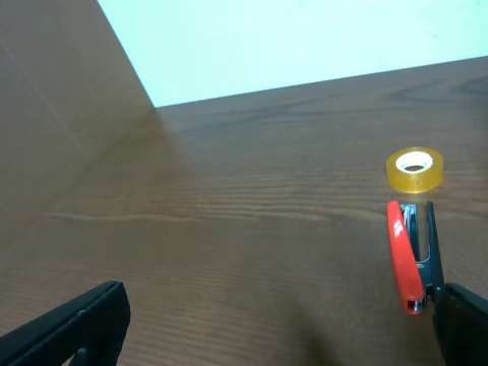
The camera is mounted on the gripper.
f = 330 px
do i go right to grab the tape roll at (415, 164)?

yep

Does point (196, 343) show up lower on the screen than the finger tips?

yep

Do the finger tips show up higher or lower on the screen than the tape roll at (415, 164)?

lower

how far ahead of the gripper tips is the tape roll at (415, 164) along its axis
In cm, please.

~24.6cm

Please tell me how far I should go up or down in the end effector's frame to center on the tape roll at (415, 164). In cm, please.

6.0cm down

